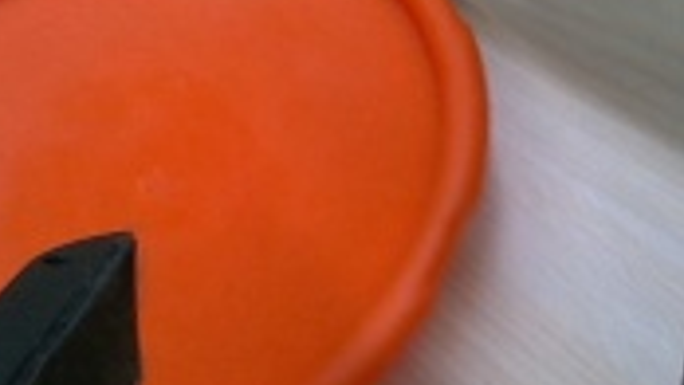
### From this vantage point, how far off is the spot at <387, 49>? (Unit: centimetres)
18.3 centimetres

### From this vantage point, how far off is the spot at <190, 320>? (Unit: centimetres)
17.1 centimetres

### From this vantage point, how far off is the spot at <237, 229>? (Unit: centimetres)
17.8 centimetres

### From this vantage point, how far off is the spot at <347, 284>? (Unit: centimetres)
16.4 centimetres

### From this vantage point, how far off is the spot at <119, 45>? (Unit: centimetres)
20.5 centimetres

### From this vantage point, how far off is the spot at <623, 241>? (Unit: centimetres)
16.2 centimetres

